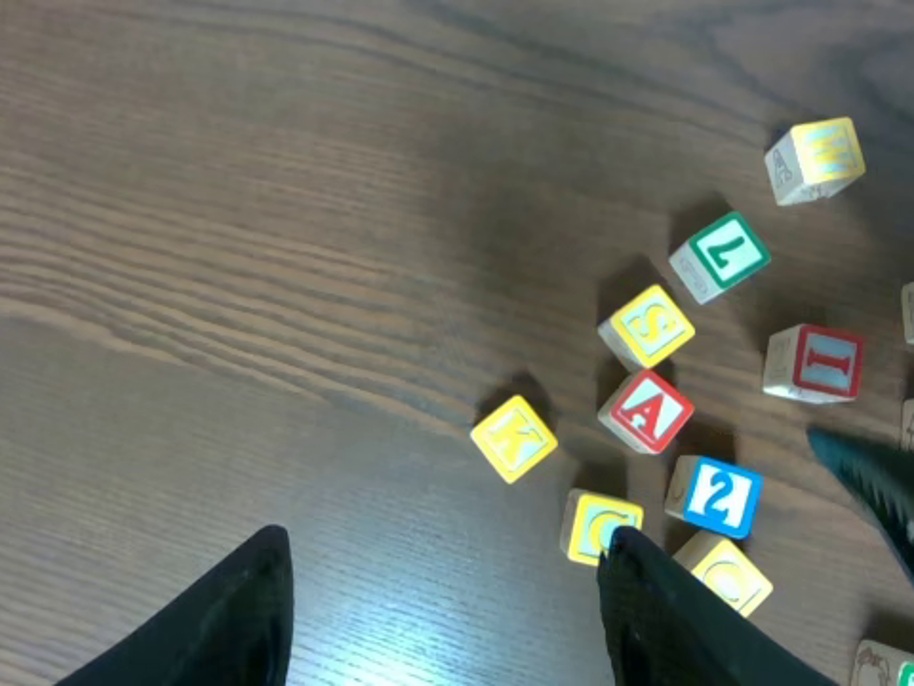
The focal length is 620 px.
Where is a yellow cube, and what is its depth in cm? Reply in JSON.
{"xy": [515, 439], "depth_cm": 28.6}
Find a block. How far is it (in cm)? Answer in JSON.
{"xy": [722, 256], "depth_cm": 29.4}
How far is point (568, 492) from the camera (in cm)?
30.8
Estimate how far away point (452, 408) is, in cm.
31.9
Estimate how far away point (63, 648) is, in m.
0.310
